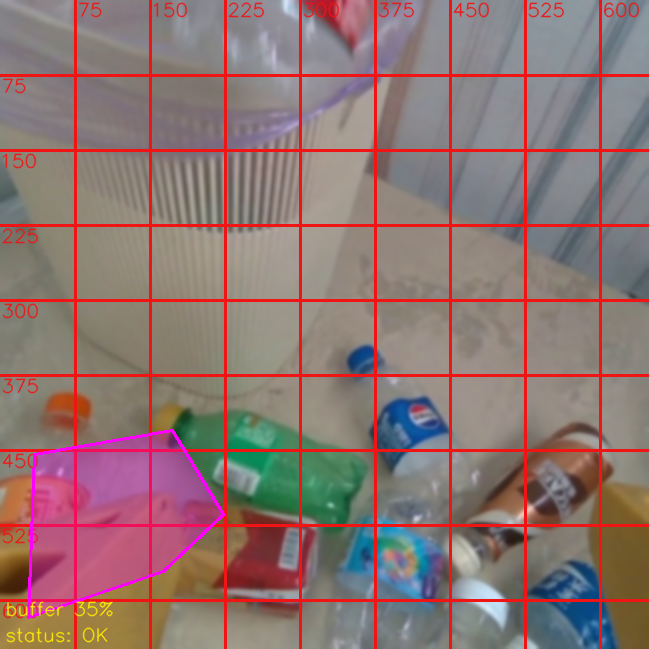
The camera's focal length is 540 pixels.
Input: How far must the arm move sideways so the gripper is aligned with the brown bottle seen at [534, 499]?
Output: Right: 0.117 m.
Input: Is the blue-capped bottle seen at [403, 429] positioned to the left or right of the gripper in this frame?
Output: Right.
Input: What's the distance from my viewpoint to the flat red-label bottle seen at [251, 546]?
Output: About 0.334 m.
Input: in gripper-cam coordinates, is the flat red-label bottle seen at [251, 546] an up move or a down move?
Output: Down.
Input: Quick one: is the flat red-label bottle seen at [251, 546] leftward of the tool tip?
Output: Yes.
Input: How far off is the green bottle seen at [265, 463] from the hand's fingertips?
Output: About 0.298 m.
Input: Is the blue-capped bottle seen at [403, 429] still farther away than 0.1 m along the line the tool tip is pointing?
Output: Yes.
